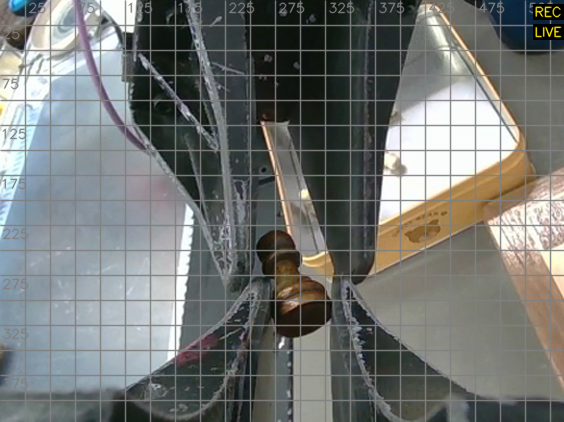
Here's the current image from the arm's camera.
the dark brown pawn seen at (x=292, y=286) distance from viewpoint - 130 millimetres.
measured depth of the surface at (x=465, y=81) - 449 millimetres.
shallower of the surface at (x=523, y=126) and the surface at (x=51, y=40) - The surface at (x=523, y=126).
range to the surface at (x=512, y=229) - 347 millimetres.
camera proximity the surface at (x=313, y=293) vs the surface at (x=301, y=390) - The surface at (x=313, y=293).
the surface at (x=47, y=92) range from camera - 907 millimetres.
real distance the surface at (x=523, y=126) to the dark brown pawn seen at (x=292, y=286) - 342 millimetres.
